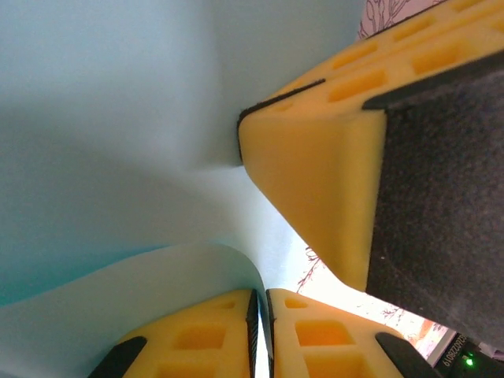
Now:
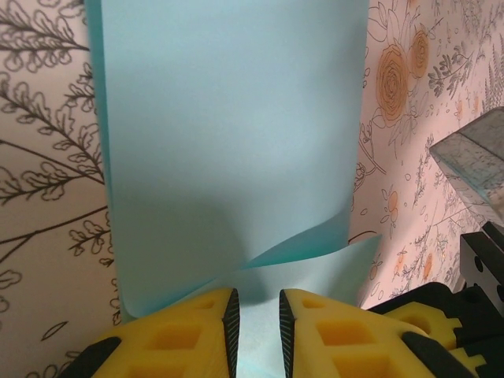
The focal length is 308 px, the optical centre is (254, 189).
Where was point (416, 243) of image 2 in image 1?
hidden
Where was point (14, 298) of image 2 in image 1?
out of view
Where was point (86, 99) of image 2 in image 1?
out of view
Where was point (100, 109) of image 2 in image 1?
out of view
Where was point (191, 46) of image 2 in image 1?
out of view
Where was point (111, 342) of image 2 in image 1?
on the gripper
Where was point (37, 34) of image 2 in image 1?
out of view
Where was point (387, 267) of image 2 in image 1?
hidden
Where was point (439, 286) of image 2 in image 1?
moved
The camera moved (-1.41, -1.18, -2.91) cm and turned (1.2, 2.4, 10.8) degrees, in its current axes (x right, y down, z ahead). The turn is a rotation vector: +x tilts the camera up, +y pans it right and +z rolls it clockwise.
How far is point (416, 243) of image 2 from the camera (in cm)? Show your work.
Same point in image 1: hidden, so can't triangulate
Depth by eye ~ 21.9 cm
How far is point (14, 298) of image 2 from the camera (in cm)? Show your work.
Same point in image 1: out of view, so can't triangulate
Depth by eye ~ 5.8 cm
